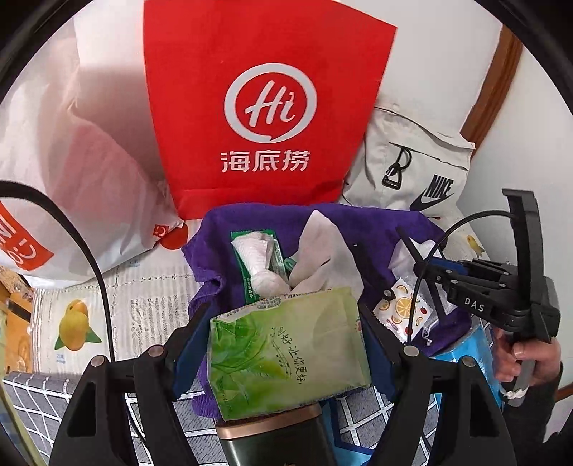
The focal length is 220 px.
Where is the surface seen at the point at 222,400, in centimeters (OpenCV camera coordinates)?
(-2.7, 6.9, 8.1)

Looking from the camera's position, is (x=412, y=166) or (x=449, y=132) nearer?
(x=412, y=166)

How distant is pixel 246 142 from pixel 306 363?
198 millimetres

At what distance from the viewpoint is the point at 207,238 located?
22.4cm

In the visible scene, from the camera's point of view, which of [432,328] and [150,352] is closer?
[150,352]

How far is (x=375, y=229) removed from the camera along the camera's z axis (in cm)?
30.2

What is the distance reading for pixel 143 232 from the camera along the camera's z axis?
0.218 m

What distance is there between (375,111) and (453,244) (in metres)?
0.307

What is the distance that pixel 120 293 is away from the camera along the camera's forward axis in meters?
0.203

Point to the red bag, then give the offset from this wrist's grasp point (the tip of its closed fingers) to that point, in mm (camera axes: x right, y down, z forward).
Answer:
(265,100), offset (-15, -167, 34)

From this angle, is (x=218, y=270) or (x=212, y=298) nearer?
(x=212, y=298)

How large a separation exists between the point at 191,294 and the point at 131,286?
78 millimetres

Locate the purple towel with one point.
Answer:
[376, 229]

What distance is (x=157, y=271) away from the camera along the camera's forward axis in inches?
9.01

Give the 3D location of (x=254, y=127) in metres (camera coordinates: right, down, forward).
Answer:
(-0.027, -0.116, 0.187)

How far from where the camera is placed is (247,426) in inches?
4.47

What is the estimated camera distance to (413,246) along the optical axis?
9.09 inches

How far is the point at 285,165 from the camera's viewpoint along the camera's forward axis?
23.2cm

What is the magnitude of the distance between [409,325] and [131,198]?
1.130 feet
